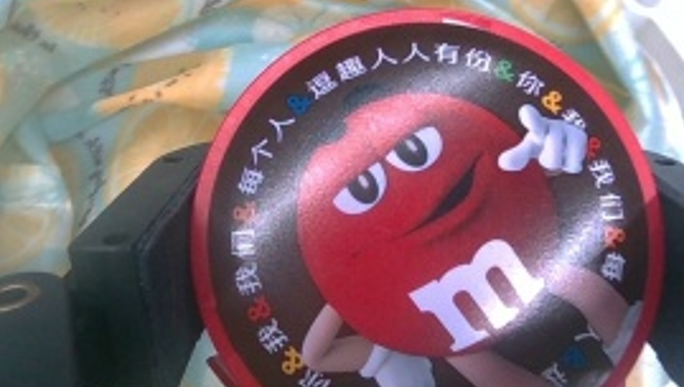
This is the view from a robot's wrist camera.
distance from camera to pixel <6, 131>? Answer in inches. 6.7 in
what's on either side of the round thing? black gripper jaws
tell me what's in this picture a round m&m's container sits between two black gripper jaws, with a fruit-print cloth behind it.
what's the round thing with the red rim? it's an m&m's container with the red m&m character on top.
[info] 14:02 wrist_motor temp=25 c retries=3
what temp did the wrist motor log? 25 c
